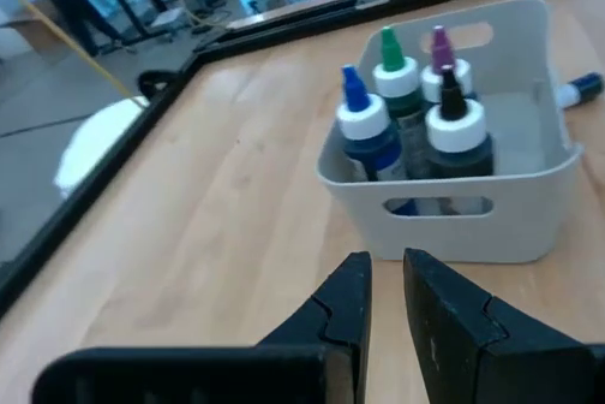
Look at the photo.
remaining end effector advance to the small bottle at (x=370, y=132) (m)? 0.12
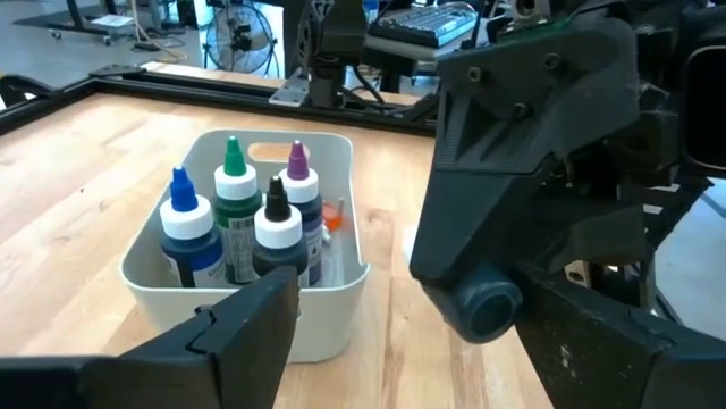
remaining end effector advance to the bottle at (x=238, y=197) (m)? 0.14
